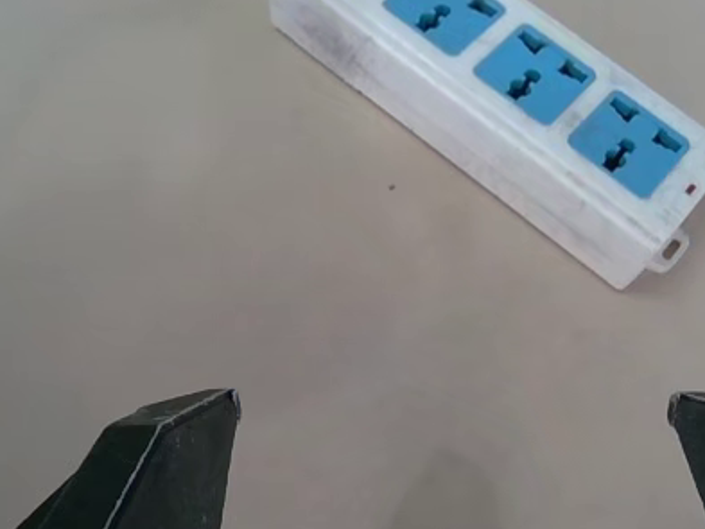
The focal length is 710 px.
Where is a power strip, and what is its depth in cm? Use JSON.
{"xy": [549, 124], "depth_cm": 24.0}
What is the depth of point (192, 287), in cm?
23.2
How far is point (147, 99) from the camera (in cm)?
25.5
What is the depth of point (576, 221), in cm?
24.5
